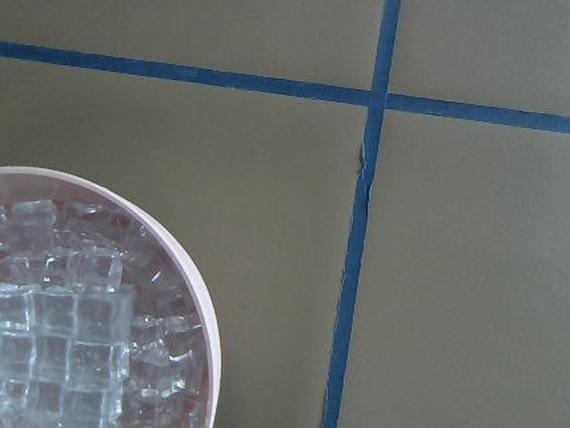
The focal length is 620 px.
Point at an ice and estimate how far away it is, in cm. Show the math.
Pixel: (9, 303)
Opposite edges: (9, 284), (9, 332)
Span in the image = 332 - 284 = 48 px
Actual span: about 2.5 cm
Distance from the camera = focal length * actual span / span in the image = 620 * 2.5 / 48 = 32.3 cm
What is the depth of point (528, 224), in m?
0.374
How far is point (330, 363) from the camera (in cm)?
37.8
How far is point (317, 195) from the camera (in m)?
0.384
